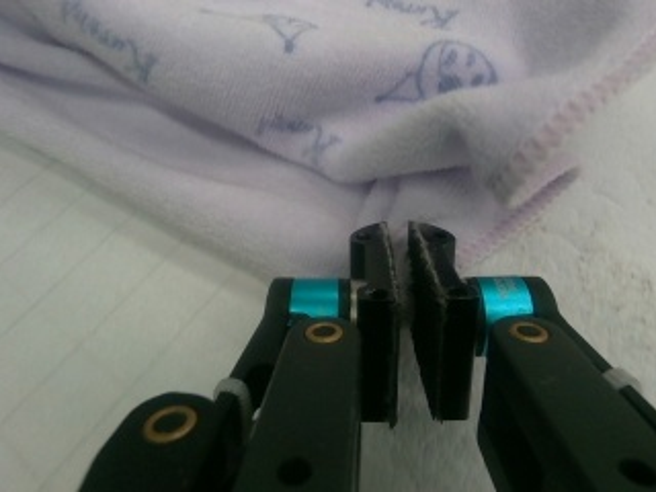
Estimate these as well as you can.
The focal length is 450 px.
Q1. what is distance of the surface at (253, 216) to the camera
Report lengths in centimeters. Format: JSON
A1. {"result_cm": 11.3}

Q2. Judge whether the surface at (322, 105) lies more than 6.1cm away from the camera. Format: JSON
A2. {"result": true}

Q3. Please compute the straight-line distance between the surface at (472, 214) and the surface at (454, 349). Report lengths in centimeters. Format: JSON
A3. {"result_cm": 4.0}

